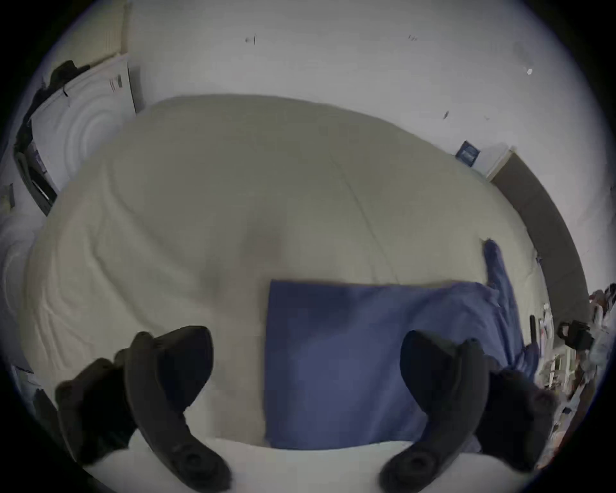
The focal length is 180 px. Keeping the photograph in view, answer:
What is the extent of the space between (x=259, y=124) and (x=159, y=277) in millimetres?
412

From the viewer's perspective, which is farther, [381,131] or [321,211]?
[381,131]

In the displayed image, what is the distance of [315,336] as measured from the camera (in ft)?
0.546

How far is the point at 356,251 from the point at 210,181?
23.8cm

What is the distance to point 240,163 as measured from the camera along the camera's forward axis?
27.8 centimetres

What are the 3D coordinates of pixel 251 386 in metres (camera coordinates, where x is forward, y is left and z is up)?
(0.131, 0.052, -0.128)

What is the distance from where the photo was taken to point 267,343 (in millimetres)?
154

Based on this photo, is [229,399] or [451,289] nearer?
[229,399]

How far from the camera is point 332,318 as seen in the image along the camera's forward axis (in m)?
0.178

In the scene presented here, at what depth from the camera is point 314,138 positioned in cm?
38.0

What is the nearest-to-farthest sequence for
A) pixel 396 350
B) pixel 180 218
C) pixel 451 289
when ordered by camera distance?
pixel 396 350 → pixel 180 218 → pixel 451 289

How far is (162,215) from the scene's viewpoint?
0.645 ft

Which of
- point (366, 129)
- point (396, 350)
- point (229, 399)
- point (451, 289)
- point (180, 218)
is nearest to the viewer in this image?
point (229, 399)

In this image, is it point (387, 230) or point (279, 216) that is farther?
point (387, 230)

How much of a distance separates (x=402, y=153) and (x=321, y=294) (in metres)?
0.523

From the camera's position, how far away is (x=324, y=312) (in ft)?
0.592

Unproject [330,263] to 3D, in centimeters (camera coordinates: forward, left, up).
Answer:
(21.3, -2.6, -1.9)

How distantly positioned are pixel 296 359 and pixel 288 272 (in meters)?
0.091

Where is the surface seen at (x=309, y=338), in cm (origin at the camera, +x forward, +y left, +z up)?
(16.4, -0.1, -8.9)

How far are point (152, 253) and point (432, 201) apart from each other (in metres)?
0.525

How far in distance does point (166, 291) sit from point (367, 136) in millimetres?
599

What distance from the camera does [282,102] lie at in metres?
0.532

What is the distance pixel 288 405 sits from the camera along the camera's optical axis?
0.416 feet
